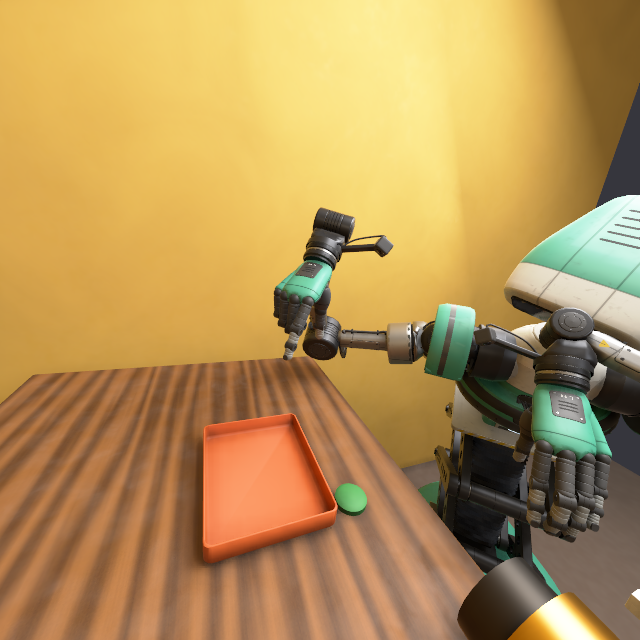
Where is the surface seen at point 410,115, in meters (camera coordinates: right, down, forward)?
(0.313, -0.706, 0.982)

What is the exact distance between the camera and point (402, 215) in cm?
108.8

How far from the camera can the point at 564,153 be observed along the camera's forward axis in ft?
4.22

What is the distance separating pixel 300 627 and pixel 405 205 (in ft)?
3.75

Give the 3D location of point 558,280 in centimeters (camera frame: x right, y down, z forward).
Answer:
(39.8, -6.6, 47.5)

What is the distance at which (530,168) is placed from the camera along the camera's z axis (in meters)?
1.24

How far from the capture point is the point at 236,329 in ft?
3.25

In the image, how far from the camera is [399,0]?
33.96 inches

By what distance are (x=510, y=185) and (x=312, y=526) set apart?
1.47 m

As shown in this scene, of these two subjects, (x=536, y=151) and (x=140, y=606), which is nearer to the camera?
(x=140, y=606)

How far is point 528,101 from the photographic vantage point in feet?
3.73

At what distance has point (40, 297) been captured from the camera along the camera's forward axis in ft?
2.53

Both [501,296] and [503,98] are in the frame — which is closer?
[503,98]

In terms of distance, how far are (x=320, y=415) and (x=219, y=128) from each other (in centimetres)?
81.8

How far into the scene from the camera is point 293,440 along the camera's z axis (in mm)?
535

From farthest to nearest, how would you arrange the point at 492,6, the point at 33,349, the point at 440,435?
the point at 440,435 → the point at 492,6 → the point at 33,349

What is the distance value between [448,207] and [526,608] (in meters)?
1.20

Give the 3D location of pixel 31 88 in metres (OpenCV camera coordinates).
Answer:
(-0.659, -0.529, 0.649)

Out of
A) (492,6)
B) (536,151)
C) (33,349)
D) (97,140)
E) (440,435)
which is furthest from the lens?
(440,435)

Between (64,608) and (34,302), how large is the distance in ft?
2.58

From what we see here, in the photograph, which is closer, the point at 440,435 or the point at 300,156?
the point at 300,156

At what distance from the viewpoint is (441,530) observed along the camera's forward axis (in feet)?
1.30

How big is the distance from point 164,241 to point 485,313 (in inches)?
56.14
